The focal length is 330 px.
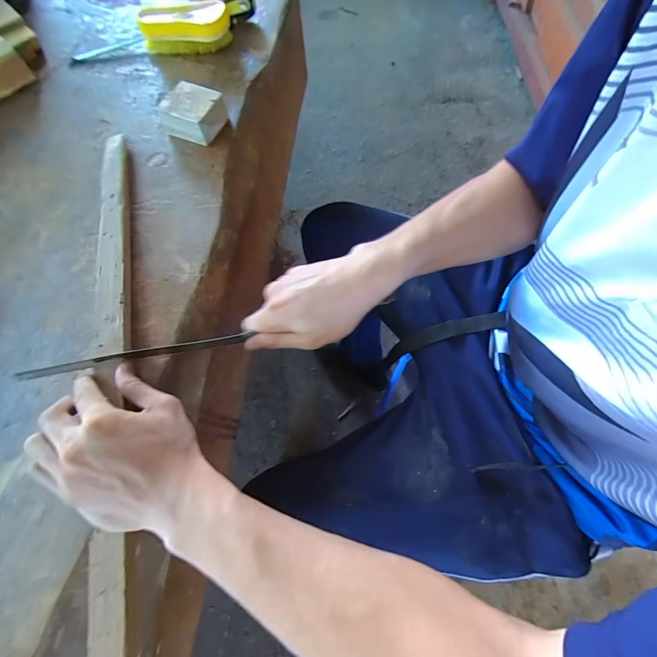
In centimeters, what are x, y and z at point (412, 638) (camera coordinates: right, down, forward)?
(4.7, 17.3, 18.3)

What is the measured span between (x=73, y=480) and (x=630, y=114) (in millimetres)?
438

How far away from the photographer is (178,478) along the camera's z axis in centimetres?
24.3

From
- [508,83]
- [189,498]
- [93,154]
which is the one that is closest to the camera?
[189,498]

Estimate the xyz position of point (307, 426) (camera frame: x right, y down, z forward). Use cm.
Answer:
(-6.3, 28.5, 96.1)

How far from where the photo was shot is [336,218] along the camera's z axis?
61.1 centimetres

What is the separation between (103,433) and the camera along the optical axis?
0.234 m

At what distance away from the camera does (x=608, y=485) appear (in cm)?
24.5

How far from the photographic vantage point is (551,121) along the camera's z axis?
27.8 centimetres

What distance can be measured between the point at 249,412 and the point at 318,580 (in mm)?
839

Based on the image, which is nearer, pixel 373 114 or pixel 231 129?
pixel 231 129

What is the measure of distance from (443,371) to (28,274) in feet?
1.643

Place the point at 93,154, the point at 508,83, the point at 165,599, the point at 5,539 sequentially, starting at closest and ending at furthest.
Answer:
1. the point at 5,539
2. the point at 165,599
3. the point at 93,154
4. the point at 508,83

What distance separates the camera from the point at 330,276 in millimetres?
288

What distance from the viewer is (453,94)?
54.20 inches

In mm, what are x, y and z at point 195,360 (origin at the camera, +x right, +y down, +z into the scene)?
(-136, 33, 339)

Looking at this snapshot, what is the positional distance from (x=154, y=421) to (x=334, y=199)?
115.7 cm

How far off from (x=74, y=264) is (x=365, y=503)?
0.422 meters

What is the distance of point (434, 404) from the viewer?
438 millimetres

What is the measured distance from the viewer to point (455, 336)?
1.485 ft

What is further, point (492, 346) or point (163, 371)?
point (492, 346)

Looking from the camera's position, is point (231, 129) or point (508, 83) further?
point (508, 83)

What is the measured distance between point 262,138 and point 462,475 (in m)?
0.533
